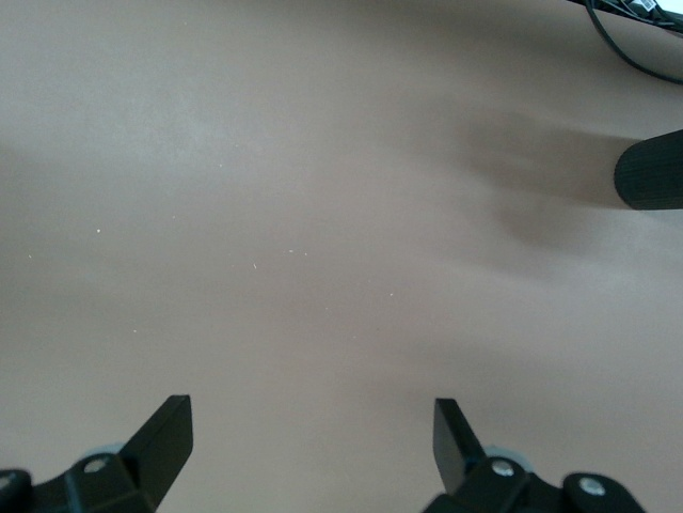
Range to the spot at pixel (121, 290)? 56.9 centimetres
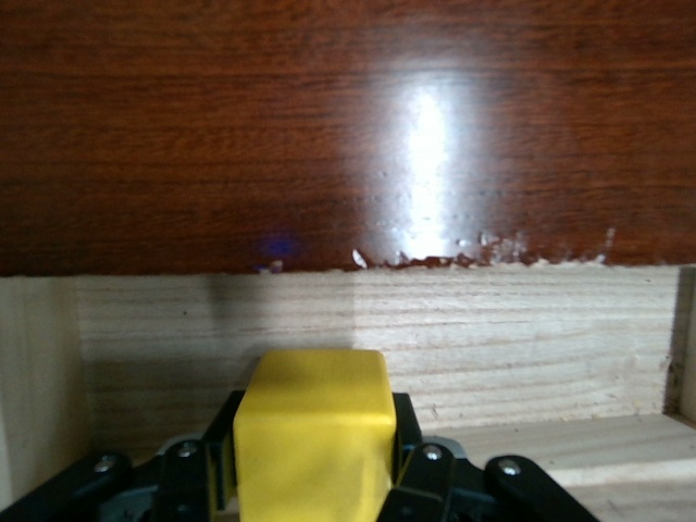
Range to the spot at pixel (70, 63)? 9.6 centimetres
